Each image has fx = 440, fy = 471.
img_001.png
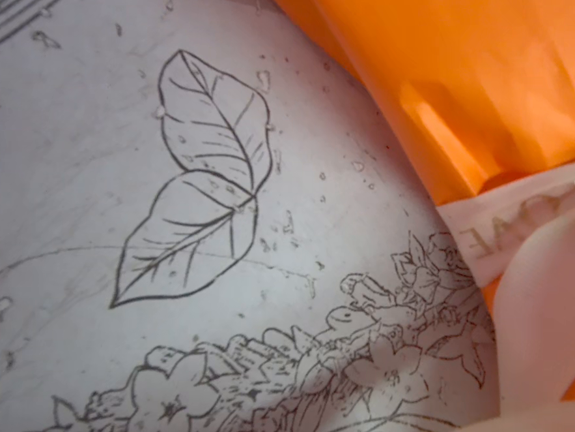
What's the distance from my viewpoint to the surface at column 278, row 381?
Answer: 11.2cm
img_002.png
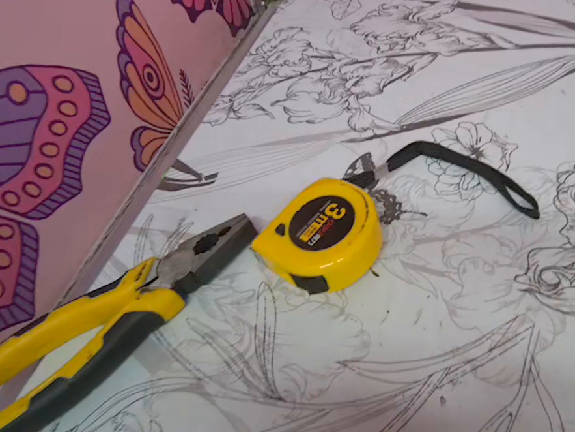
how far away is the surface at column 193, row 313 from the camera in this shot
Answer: 24.8cm
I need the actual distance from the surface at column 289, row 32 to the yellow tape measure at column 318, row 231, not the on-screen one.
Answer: 24.6cm
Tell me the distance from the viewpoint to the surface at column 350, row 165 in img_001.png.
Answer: 13.1cm
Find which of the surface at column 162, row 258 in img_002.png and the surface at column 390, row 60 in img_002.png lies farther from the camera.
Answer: the surface at column 390, row 60 in img_002.png
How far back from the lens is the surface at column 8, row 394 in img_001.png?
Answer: 10.6cm
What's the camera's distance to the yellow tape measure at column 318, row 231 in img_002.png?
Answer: 22.1cm
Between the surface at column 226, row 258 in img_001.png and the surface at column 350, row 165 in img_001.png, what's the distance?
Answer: 4.3cm
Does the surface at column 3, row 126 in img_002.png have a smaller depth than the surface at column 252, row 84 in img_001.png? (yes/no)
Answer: no
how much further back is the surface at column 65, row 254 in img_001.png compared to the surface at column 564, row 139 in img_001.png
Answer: 3.5cm
